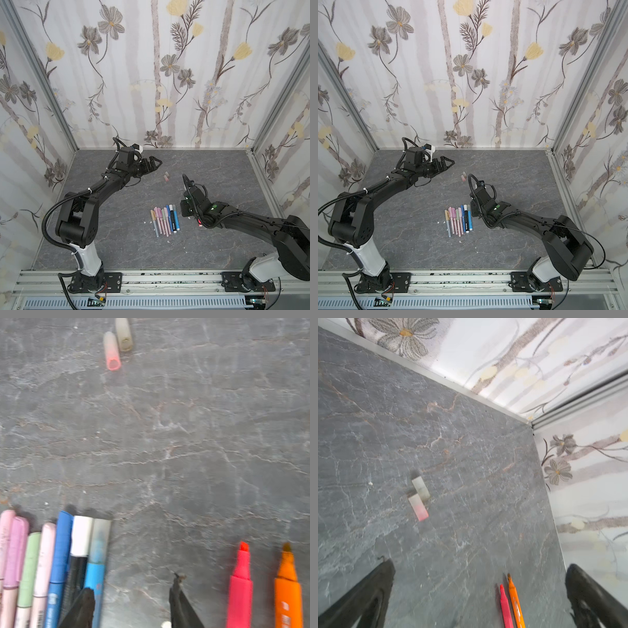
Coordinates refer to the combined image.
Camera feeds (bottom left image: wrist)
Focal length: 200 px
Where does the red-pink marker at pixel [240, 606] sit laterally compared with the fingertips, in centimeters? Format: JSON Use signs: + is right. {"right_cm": 8.2}
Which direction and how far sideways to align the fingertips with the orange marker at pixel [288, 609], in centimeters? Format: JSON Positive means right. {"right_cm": 11.3}
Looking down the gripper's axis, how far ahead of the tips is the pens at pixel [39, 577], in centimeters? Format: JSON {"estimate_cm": 5.7}
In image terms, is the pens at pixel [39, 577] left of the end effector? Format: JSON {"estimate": true}
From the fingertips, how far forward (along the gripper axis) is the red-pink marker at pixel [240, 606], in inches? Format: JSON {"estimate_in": 1.3}
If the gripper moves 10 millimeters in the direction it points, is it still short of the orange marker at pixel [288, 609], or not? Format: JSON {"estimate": true}
